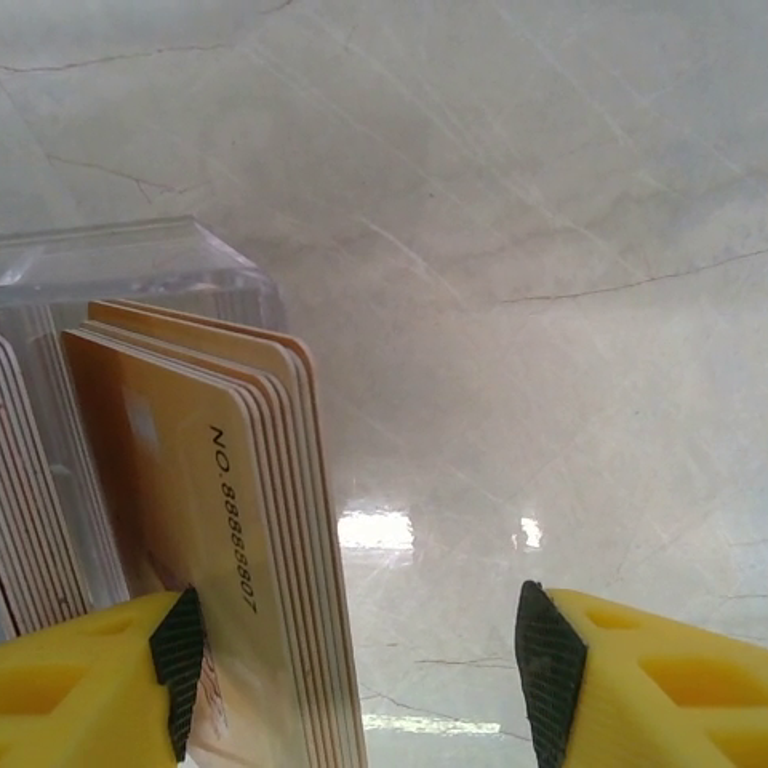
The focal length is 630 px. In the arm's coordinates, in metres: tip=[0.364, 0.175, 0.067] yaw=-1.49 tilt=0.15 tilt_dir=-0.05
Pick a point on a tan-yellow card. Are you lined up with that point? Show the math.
Tan-yellow card: at (170, 431)
Where the gripper would land: (359, 623)
Offset right in the image ≈ -0.025 m
Offset up in the image ≈ 0.031 m
Image right, in the arm's axes = (cos(yaw), sin(yaw)) = (cos(-1.49), sin(-1.49)) = (0.081, -0.997)
Image up, in the arm's axes = (-sin(yaw), cos(yaw)) = (0.997, 0.081)
Move = offset right · image right + offset up · image up = -0.025 · (0.081, -0.997) + 0.031 · (0.997, 0.081) = (0.029, 0.027) m
Goal = tip + move = (0.364, 0.175) + (0.029, 0.027) = (0.393, 0.202) m
Distance to move = √(0.029² + 0.027²) = 0.040 m
Lined up (within 0.02 m)? 0.040 ≥ 0.02, so no
